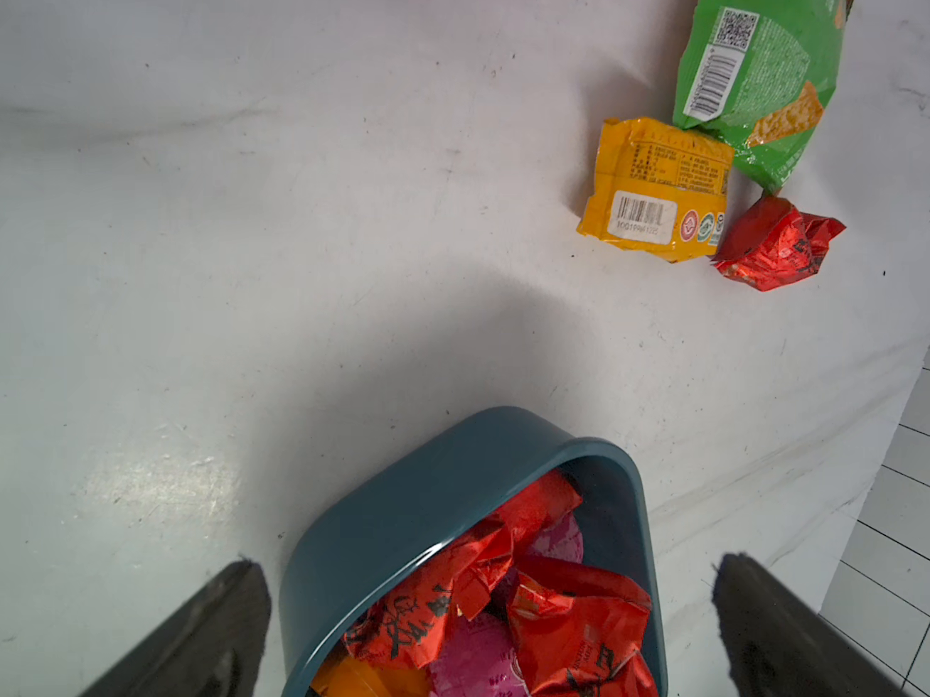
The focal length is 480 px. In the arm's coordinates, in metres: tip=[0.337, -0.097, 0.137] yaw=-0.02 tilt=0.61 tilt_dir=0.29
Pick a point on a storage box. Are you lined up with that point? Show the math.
Storage box: pixel (399, 506)
Spot straight below the gripper: (300, 366)
Gap right in the picture ~ 0.023 m
Gap up in the picture ~ -0.047 m
Picture right, in the arm's axes = (cos(yaw), sin(yaw)) = (cos(-0.02), sin(-0.02)) = (1.000, -0.020)
Picture up, in the arm's axes = (-sin(yaw), cos(yaw)) = (0.020, 1.000)
Move = gap right * picture right + gap up * picture up = 0.023 * (1.000, -0.020) + (-0.047) * (0.020, 1.000) = (0.022, -0.047) m
New position = tip + move = (0.337, -0.097) + (0.022, -0.047) = (0.359, -0.144) m
Distance to move = sqrt(0.022**2 + (-0.047)**2) = 0.052 m
Lined up (within 0.02 m)? 0.052 >= 0.02, so no
